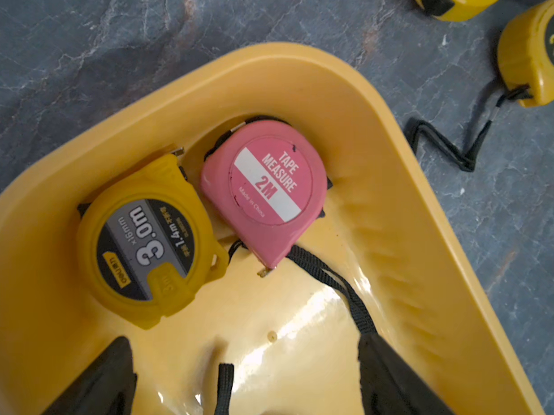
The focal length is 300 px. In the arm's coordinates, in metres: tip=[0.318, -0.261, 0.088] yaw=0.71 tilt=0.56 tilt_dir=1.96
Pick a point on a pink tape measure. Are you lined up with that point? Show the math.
Pink tape measure: pixel (266, 189)
Going straight down, the gripper lands at: (217, 292)
Offset right in the image ≈ 0.022 m
Offset up in the image ≈ 0.052 m
Image right, in the arm's axes = (cos(yaw), sin(yaw)) = (cos(0.71), sin(0.71)) = (0.758, 0.652)
Image up, in the arm's axes = (-sin(yaw), cos(yaw)) = (-0.652, 0.758)
Move = offset right · image right + offset up · image up = 0.022 · (0.758, 0.652) + 0.052 · (-0.652, 0.758) = (-0.017, 0.054) m
Goal = tip + move = (0.318, -0.261) + (-0.017, 0.054) = (0.301, -0.207) m
Distance to move = √((-0.017)² + 0.054²) = 0.057 m
Lined up (within 0.02 m)? 0.057 ≥ 0.02, so no
